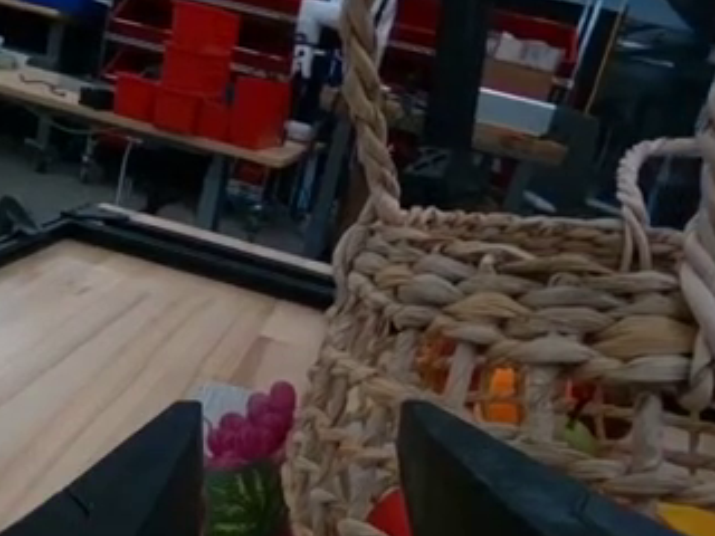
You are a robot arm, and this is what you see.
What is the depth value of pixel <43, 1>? roughly 390.5 cm
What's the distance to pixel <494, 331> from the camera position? roughly 20.6 cm
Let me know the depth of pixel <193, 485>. roughly 8.9 cm
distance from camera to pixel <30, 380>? roughly 46.3 cm
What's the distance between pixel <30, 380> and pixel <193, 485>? roughly 42.8 cm
